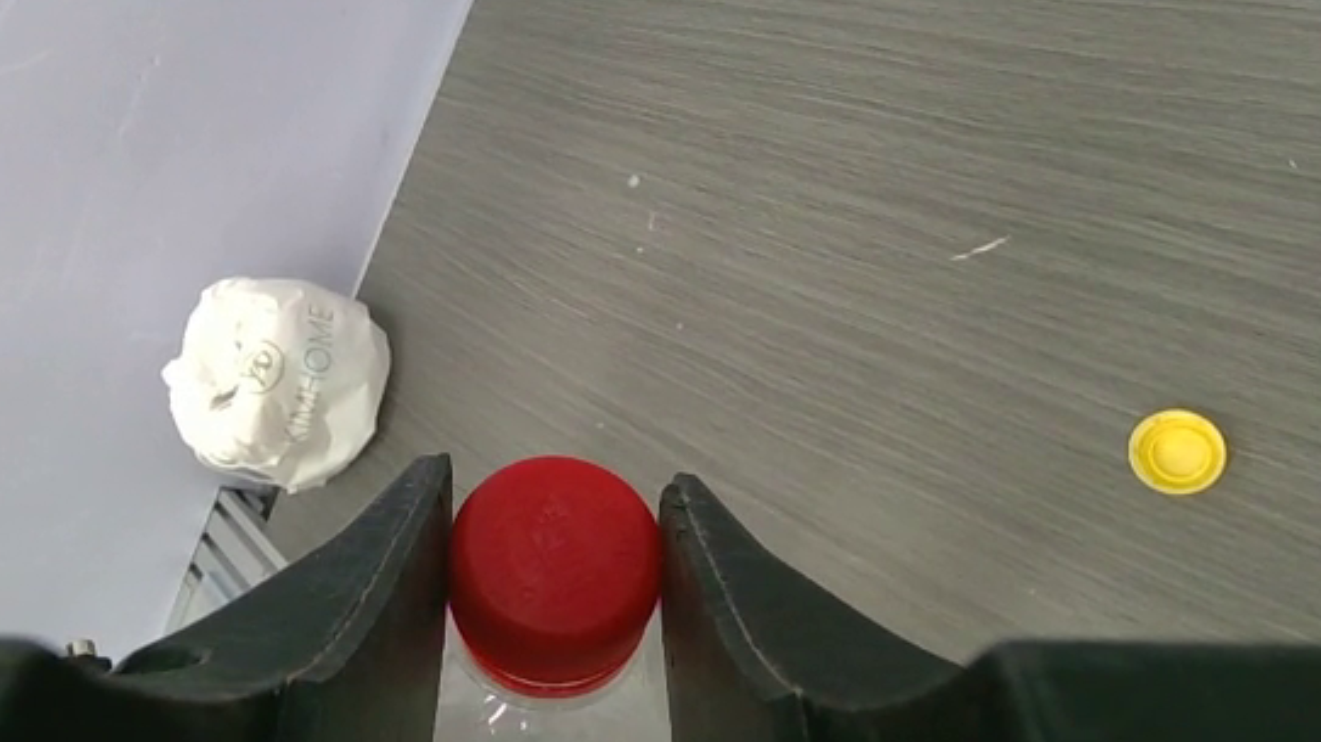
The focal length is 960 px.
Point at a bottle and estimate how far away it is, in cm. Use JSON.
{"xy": [560, 594], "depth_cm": 12.8}
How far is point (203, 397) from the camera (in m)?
0.64
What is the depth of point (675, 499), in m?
0.13
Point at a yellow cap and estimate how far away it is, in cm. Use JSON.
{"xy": [1178, 451], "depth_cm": 34.8}
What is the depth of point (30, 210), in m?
0.62
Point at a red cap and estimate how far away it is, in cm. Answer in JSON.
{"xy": [555, 541], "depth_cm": 13.2}
